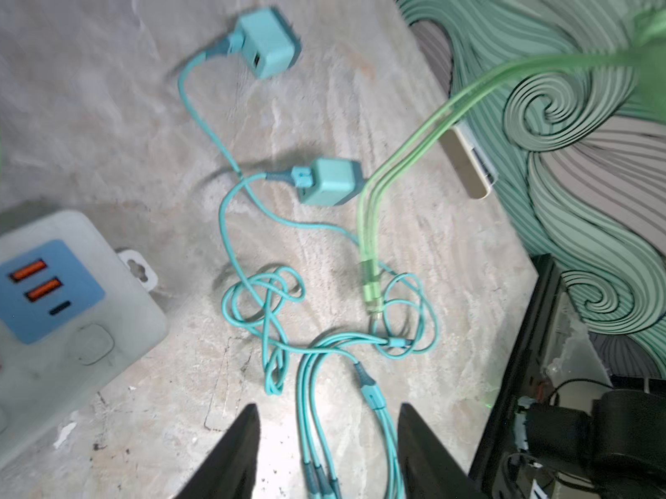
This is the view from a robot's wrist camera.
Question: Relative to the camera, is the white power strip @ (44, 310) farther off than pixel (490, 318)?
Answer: No.

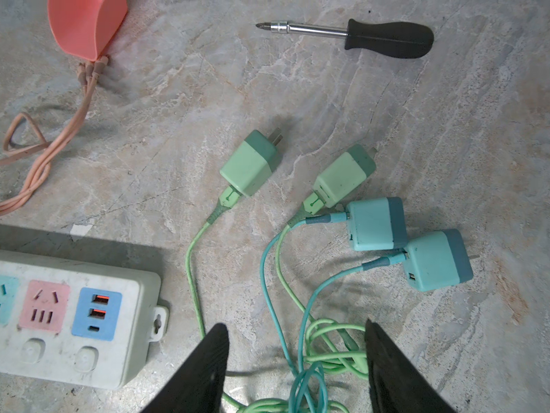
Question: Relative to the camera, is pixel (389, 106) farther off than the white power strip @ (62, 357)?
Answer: Yes.

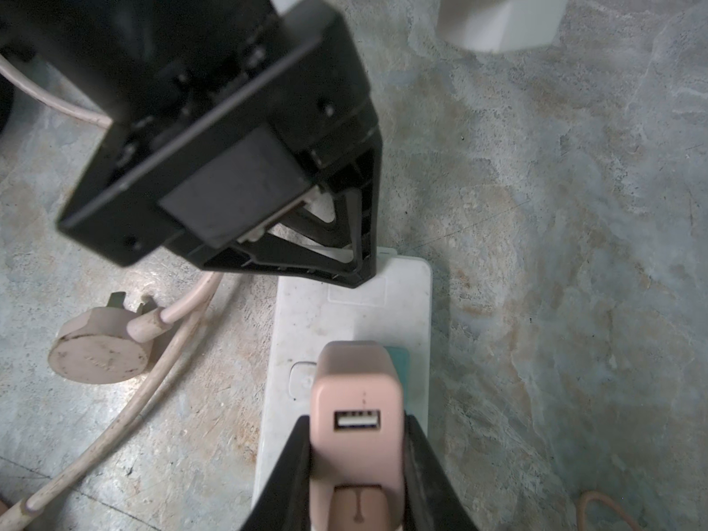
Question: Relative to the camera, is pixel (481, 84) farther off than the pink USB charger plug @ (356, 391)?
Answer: Yes.

